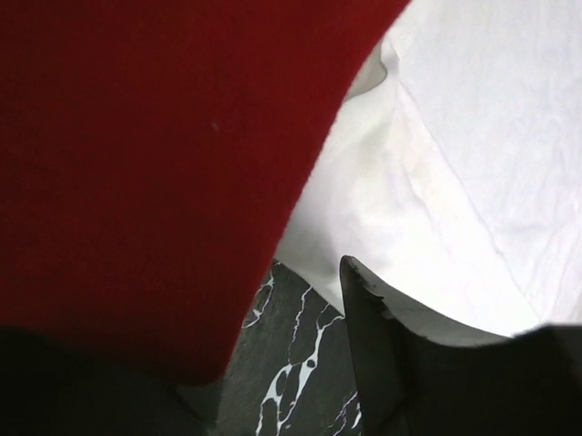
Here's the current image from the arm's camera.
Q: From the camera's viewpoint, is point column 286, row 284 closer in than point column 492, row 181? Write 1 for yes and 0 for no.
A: 1
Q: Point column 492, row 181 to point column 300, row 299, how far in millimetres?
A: Somewhere around 179 millimeters.
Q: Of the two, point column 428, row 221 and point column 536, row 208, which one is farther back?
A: That's point column 536, row 208.
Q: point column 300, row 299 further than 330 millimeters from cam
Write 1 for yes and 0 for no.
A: 0
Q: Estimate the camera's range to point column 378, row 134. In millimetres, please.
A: The camera is 183 millimeters from point column 378, row 134.
